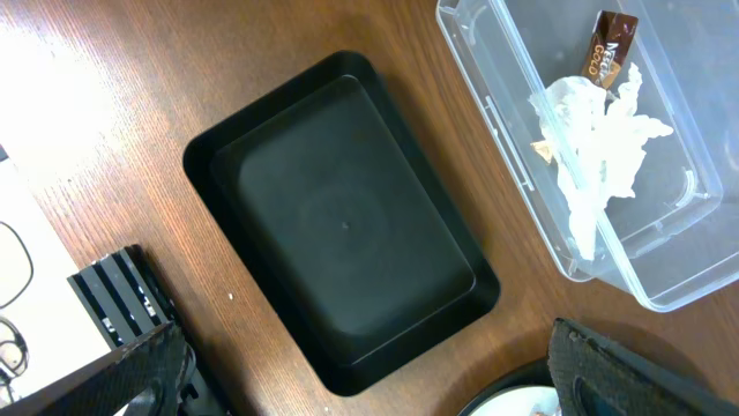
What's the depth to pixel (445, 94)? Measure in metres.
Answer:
Around 0.371 metres.
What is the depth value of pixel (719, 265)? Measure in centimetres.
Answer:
Looks like 29.8 centimetres.
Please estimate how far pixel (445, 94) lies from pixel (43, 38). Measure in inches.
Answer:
The distance is about 14.9 inches.
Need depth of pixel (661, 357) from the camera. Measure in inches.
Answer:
15.9 inches from the camera.
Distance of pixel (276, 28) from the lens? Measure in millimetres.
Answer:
That's 356 millimetres.
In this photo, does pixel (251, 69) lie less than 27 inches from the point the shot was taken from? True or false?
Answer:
True
